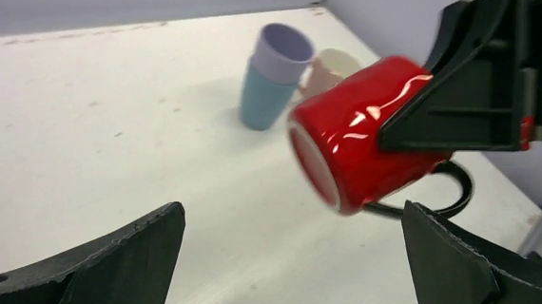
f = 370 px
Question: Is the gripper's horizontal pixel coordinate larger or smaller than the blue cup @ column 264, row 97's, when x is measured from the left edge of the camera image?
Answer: larger

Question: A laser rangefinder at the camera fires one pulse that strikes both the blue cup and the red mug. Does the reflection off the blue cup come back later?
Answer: yes

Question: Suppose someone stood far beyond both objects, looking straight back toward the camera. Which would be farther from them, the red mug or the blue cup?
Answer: the red mug

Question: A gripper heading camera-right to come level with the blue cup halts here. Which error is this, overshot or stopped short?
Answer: overshot

